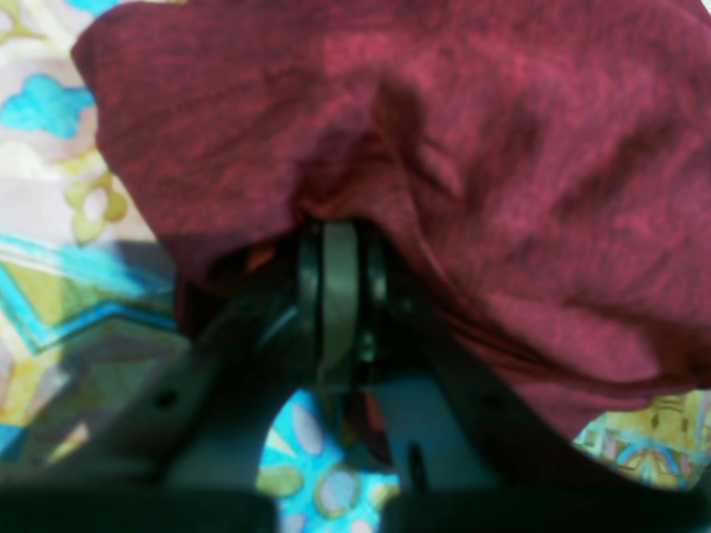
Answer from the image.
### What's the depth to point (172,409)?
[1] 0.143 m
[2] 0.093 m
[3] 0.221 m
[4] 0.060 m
4

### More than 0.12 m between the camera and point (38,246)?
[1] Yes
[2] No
2

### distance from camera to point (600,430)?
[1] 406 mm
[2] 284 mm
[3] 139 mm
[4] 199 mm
4

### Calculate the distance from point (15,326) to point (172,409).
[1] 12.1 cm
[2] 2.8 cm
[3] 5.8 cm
3

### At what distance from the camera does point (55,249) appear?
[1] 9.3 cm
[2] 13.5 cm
1

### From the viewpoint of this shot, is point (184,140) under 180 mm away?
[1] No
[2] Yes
2

